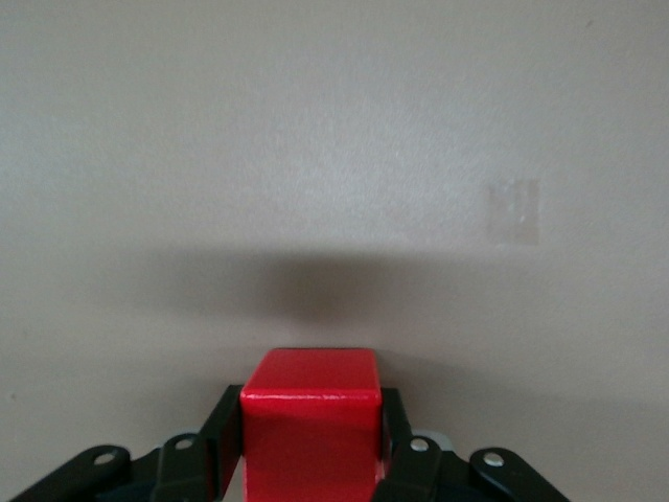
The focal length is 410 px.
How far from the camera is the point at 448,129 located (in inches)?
6.82

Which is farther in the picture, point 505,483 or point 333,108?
point 333,108

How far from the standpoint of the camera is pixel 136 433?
0.190 m

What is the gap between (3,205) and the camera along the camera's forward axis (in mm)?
182

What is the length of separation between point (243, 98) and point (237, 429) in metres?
0.133

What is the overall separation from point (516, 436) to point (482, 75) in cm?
16.1

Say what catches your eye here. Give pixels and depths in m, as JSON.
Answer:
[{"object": "red block", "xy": [310, 419], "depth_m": 0.140}]

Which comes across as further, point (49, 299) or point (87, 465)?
point (49, 299)

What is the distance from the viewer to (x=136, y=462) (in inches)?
4.41

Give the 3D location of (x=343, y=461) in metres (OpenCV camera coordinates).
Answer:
(0.002, 0.072, 0.141)

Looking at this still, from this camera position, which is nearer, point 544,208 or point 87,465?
point 87,465

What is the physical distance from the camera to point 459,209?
17.6 cm

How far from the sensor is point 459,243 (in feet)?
0.582

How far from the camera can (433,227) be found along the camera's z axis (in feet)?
0.581

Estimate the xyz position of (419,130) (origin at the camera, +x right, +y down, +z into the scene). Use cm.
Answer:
(3.5, -5.4, 17.4)

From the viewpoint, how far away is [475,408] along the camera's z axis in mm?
184

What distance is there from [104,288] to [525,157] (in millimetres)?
196

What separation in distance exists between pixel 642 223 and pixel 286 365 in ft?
0.538
